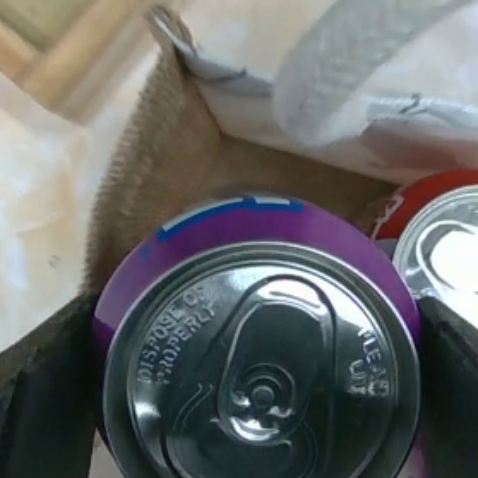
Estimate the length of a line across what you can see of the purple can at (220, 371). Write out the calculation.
Real size ≈ 5.3 cm
Edges: (105, 371), (417, 371)
Size in the image = 417 - 105 = 312 px
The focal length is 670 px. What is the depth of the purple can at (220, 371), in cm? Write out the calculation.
Depth = focal length * real size / size in the image = 670 * 5.3 / 312 = 11.4 cm
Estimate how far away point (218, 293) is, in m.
0.111
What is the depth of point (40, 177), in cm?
31.2
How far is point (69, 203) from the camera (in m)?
0.312
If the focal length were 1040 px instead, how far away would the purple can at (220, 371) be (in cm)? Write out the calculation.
Depth = focal length * real size / size in the image = 1040 * 5.3 / 312 = 17.7 cm
